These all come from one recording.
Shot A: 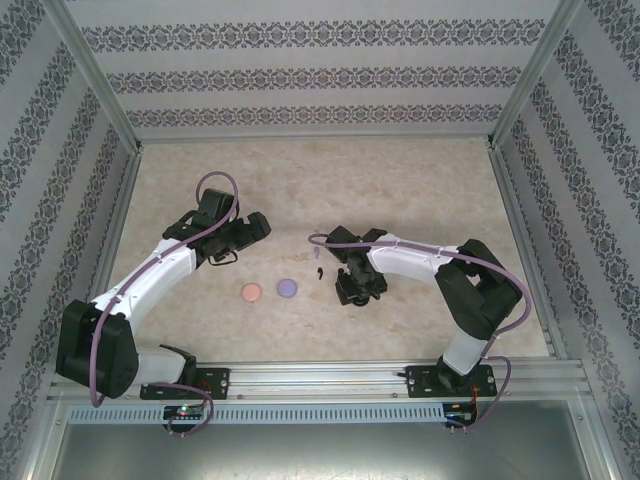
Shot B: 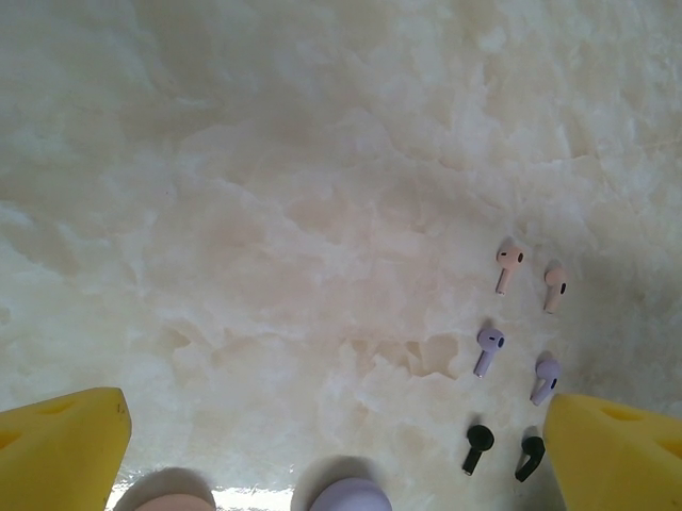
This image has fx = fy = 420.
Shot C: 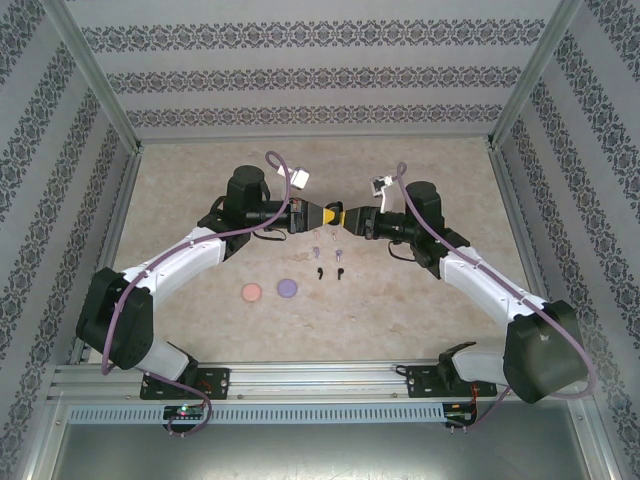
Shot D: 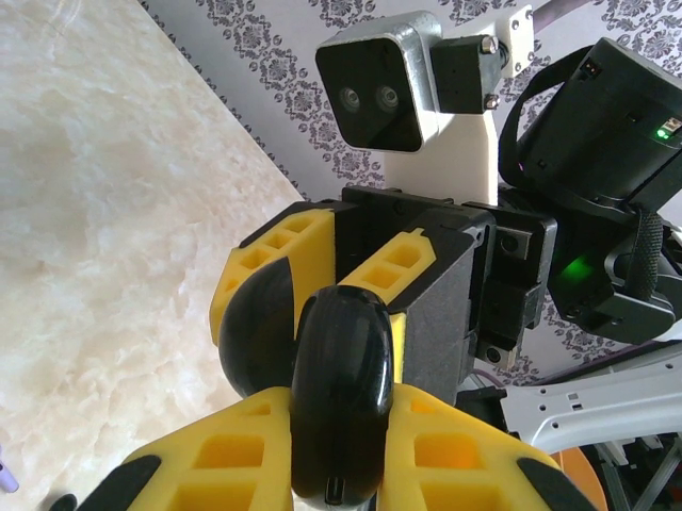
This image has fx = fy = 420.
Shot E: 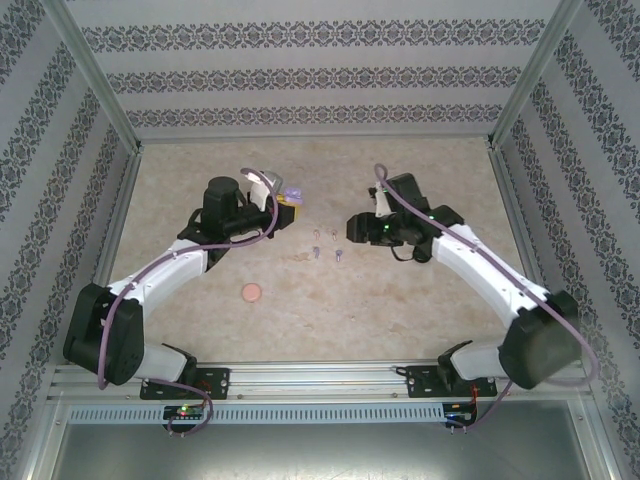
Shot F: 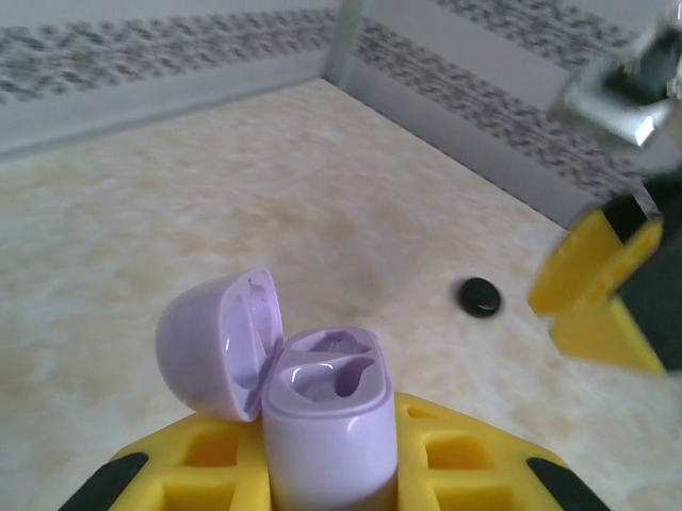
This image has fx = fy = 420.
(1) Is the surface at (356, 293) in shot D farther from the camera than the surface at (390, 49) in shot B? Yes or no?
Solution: no
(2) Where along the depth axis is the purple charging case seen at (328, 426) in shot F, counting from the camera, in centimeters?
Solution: 5.7 cm
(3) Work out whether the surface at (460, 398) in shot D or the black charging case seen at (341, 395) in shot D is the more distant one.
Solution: the surface at (460, 398) in shot D
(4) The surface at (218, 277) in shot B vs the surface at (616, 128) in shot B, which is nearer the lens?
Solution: the surface at (218, 277) in shot B
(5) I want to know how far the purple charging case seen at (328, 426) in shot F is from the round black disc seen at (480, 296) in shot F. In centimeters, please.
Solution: 40.6 cm
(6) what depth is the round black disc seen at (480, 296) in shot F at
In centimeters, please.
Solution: 43.3 cm
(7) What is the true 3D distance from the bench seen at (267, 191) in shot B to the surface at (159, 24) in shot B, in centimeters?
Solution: 8.7 cm
